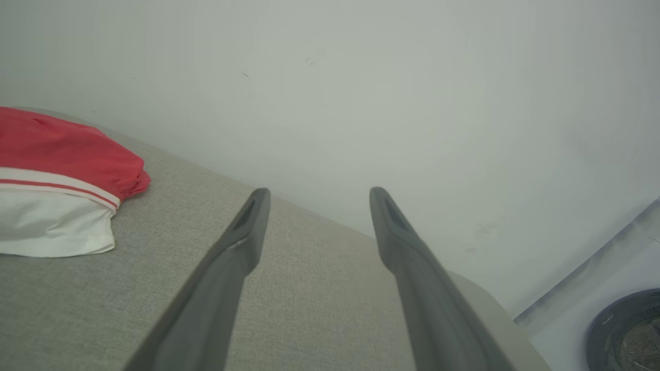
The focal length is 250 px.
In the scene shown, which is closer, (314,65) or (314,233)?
(314,233)

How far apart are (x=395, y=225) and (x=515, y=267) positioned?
1.111 metres

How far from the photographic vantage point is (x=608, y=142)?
0.729 meters

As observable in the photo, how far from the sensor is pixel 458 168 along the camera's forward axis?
702 millimetres

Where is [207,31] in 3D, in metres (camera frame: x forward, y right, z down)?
(0.495, -0.244, -0.294)

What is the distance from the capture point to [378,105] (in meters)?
0.602

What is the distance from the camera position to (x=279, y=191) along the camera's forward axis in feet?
2.163

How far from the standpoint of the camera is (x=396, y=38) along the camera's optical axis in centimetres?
54.7

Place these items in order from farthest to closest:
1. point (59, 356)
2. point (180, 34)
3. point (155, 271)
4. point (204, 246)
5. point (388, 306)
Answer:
point (180, 34)
point (388, 306)
point (204, 246)
point (155, 271)
point (59, 356)

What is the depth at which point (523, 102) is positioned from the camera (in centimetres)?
64.4

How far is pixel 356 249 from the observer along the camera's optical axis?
0.472m

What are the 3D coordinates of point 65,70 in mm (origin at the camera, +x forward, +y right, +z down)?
(490, -546, -222)

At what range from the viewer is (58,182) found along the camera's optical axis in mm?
215

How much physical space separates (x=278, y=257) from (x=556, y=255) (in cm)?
110.5

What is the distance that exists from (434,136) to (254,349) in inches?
23.98

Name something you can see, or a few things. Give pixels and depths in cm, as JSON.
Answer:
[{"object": "garment", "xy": [56, 181], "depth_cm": 21.4}]

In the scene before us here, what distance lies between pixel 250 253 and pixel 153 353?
35 mm

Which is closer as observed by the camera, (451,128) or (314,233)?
(314,233)
